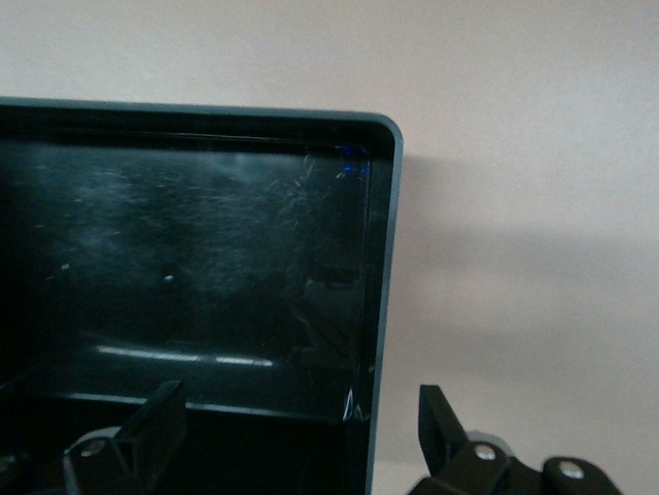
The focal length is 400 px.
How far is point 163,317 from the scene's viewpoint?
12.55 inches

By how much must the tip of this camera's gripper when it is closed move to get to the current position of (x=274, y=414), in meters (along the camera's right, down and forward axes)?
(-0.037, 0.078, 0.168)

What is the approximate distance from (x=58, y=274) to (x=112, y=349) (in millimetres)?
74

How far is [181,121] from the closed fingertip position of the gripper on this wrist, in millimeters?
153

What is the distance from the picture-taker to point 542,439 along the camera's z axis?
325 millimetres

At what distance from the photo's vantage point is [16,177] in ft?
0.985

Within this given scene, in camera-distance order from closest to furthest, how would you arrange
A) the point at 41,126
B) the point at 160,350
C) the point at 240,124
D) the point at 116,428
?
1. the point at 240,124
2. the point at 41,126
3. the point at 116,428
4. the point at 160,350

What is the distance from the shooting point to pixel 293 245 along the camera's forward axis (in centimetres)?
30.0

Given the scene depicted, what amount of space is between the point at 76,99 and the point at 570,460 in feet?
1.143

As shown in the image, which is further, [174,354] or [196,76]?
[174,354]

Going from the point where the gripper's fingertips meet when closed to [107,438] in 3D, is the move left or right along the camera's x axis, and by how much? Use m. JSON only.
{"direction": "left", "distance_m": 0.053}

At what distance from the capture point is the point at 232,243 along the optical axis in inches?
11.91

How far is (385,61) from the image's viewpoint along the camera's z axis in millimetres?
270

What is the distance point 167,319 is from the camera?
12.56 inches

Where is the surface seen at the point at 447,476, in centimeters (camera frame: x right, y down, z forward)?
(2.7, 5.4, 9.3)

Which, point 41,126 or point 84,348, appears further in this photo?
point 84,348

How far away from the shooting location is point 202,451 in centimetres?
29.4

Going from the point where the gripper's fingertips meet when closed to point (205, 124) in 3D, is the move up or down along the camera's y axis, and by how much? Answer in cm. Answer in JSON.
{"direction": "up", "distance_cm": 13.0}

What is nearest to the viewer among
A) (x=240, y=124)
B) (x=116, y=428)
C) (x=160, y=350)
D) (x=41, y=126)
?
(x=240, y=124)

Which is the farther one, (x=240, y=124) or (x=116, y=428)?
(x=116, y=428)

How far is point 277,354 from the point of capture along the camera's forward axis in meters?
0.320

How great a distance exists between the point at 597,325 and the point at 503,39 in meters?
0.221

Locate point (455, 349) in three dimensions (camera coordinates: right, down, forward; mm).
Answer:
(97, 78, 312)

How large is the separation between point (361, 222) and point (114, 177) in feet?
0.616

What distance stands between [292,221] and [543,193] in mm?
182

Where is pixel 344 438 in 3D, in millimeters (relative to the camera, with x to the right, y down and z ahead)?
(10, 150, 315)

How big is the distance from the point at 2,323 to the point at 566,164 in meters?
0.458
